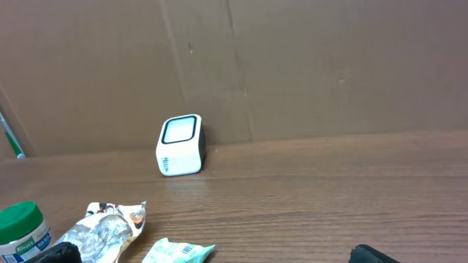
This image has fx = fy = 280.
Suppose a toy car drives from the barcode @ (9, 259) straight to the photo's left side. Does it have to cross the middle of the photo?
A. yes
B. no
B. no

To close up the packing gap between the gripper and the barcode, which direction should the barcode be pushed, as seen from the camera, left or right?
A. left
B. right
B. right

